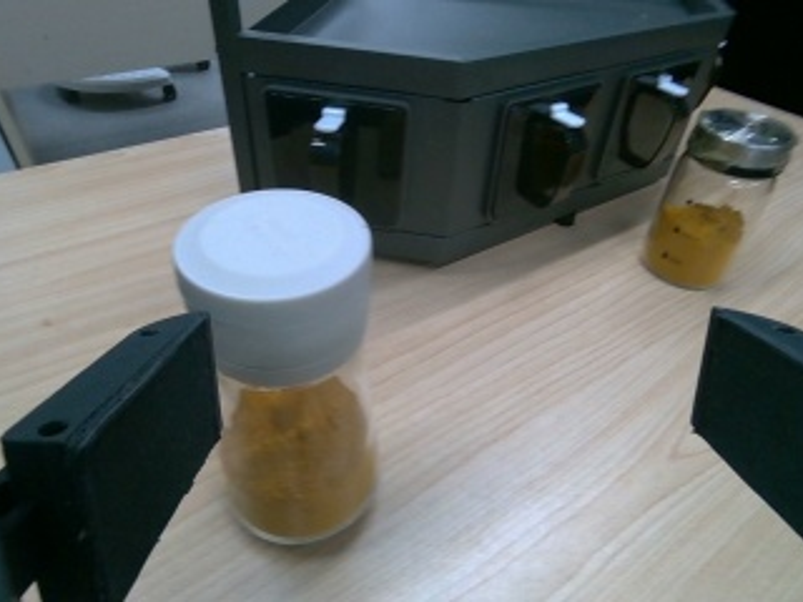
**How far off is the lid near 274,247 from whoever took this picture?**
16 cm

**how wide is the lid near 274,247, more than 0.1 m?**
no

